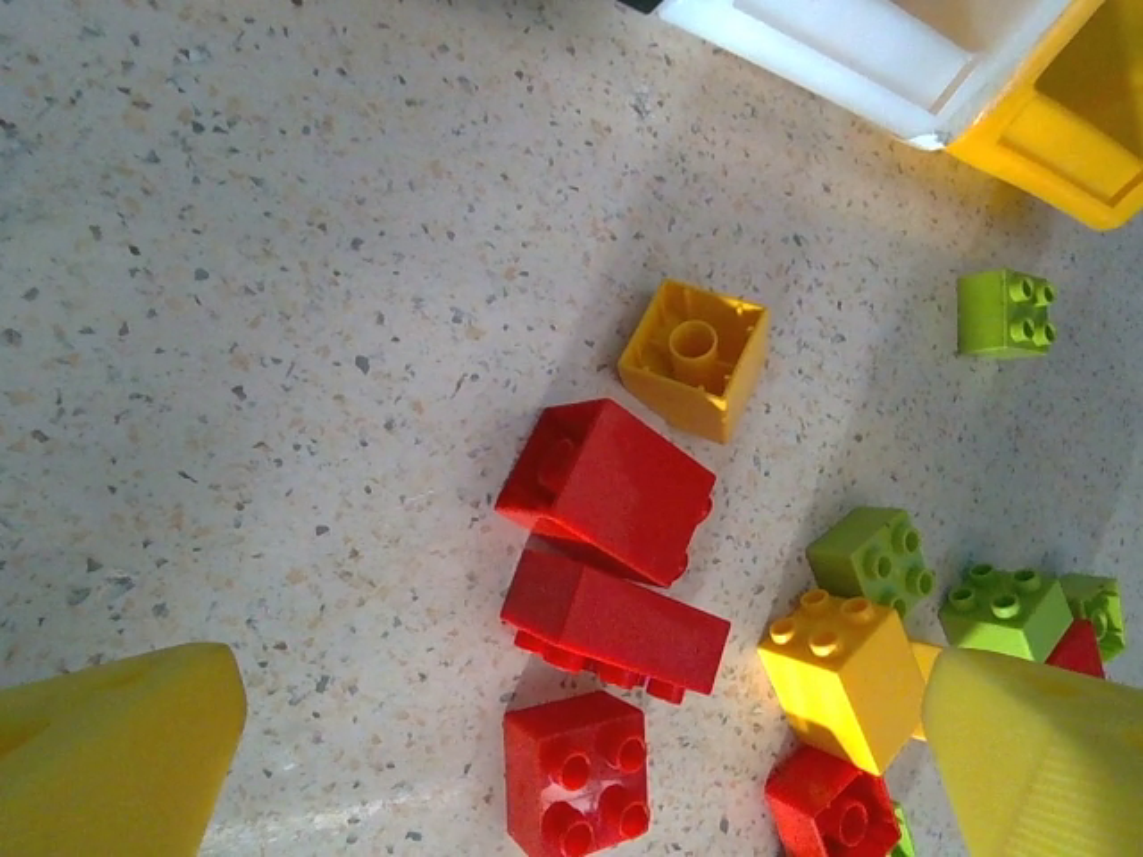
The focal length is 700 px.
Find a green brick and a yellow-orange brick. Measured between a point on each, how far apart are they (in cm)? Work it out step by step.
Green brick: pixel (867, 554), depth: about 22.4 cm
Yellow-orange brick: pixel (840, 661), depth: about 19.9 cm
Gap across the image: about 3.2 cm
Depth gap = 22.4 - 19.9 = 2.5 cm
Straight-line distance = sqrt(gap across the image^2 + depth gap^2) = sqrt(3.2^2 + 2.5^2) = 4.1 cm
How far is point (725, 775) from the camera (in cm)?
21.5
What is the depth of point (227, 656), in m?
0.091
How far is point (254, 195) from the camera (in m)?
0.155
